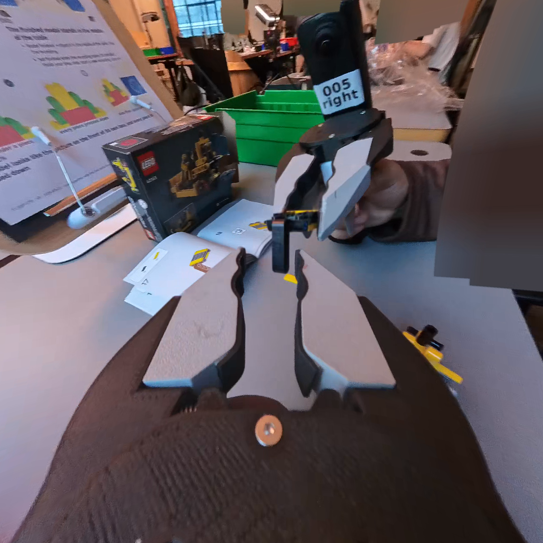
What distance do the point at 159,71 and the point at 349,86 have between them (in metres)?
5.147

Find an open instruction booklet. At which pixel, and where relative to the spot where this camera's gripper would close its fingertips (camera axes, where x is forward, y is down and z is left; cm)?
(181, 264), offset (8.8, 0.7, 9.4)

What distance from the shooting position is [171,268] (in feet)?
0.781

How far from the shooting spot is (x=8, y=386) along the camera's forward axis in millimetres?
188

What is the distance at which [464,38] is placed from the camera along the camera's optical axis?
179.7cm

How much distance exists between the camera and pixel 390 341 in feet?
0.245

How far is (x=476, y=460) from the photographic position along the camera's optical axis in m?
0.049

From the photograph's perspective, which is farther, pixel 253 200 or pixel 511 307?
pixel 253 200

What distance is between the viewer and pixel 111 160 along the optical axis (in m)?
0.238

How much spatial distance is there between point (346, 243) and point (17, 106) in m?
0.370

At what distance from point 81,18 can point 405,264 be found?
0.500m

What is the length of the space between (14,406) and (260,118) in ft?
1.628

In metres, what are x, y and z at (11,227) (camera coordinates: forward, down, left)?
(0.204, -0.039, 0.233)

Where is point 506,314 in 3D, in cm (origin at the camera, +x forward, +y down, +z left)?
(20.8, 3.9, -21.4)

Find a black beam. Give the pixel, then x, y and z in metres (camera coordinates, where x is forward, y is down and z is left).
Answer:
[278,244], at (0.129, -0.016, -0.004)

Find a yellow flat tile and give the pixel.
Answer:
(290,278)

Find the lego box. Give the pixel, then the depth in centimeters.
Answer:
[176,176], 27.7 centimeters

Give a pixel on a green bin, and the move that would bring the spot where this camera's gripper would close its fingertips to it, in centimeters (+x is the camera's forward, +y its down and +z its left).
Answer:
(273, 129), offset (28.0, -25.5, -0.4)

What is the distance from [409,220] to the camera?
0.837 feet

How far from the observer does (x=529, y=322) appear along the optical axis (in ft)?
3.200

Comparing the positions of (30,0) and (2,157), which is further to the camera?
(30,0)
